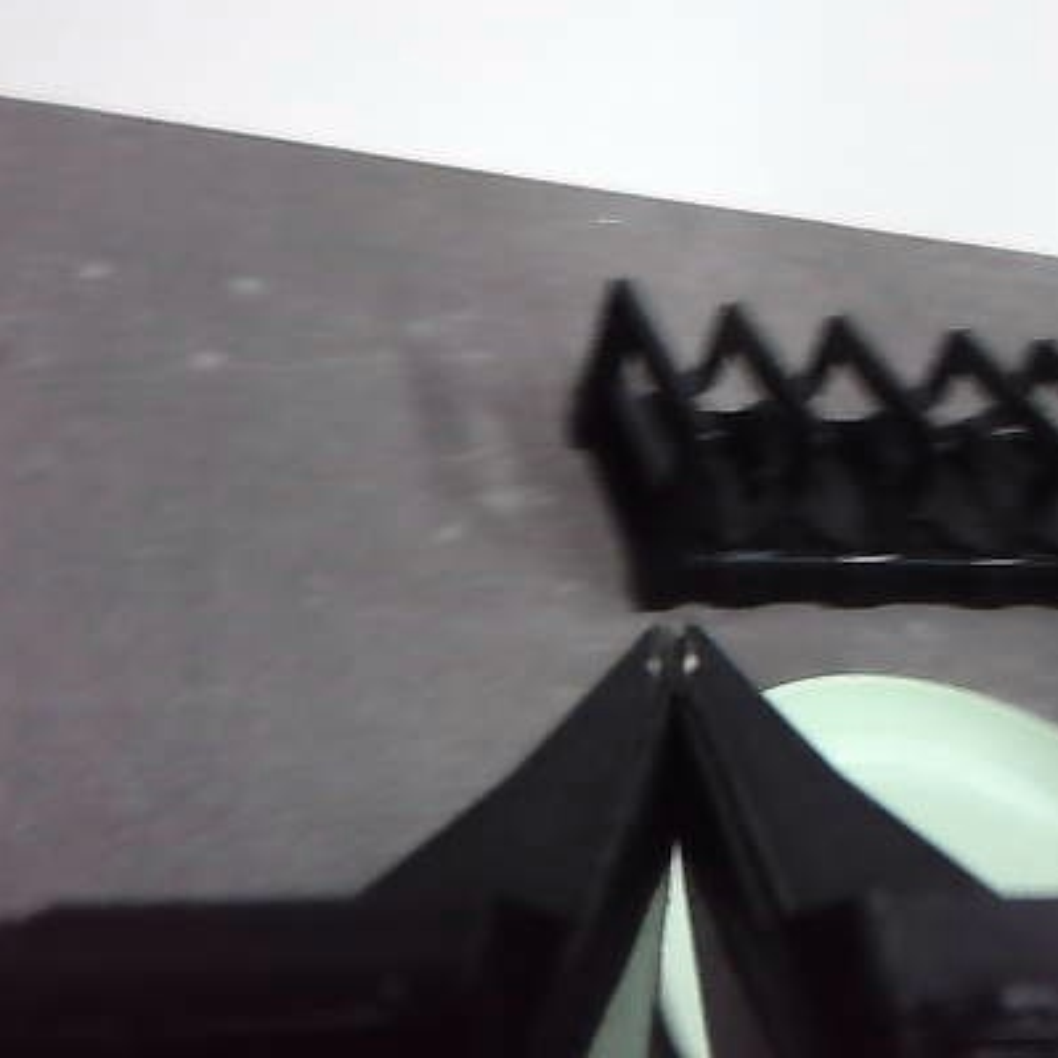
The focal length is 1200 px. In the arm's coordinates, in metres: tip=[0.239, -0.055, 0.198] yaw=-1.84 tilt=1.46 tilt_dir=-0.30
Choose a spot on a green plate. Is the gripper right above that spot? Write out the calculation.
Green plate: pixel (974, 810)
Going straight down, the gripper lands: below the picture
Offset right in the picture ≈ 0.148 m
Offset up in the picture ≈ 0.181 m
Picture right, in the arm's axes = (cos(yaw), sin(yaw)) = (cos(-1.84), sin(-1.84)) = (-0.266, -0.964)
Picture up, in the arm's axes = (-sin(yaw), cos(yaw)) = (0.964, -0.266)
Move = offset right × picture right + offset up × picture up = 0.148 × (-0.266, -0.964) + 0.181 × (0.964, -0.266) = (0.135, -0.191) m
Goal = tip + move = (0.239, -0.055) + (0.135, -0.191) = (0.374, -0.246) m
Distance to move = √(0.135² + (-0.191)²) = 0.234 m
Lined up (within 0.02 m)? 0.234 ≥ 0.02, so no
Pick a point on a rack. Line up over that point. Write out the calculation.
Rack: pixel (995, 475)
Going straight down, the gripper lands: below the picture
Offset right in the picture ≈ 0.194 m
Offset up in the picture ≈ 0.370 m
Picture right, in the arm's axes = (cos(yaw), sin(yaw)) = (cos(-1.84), sin(-1.84)) = (-0.266, -0.964)
Picture up, in the arm's axes = (-sin(yaw), cos(yaw)) = (0.964, -0.266)
Move = offset right × picture right + offset up × picture up = 0.194 × (-0.266, -0.964) + 0.370 × (0.964, -0.266) = (0.305, -0.285) m
Goal = tip + move = (0.239, -0.055) + (0.305, -0.285) = (0.544, -0.340) m
Distance to move = √(0.305² + (-0.285)²) = 0.417 m
Lined up to begin with (within 0.02 m)? 0.417 ≥ 0.02, so no
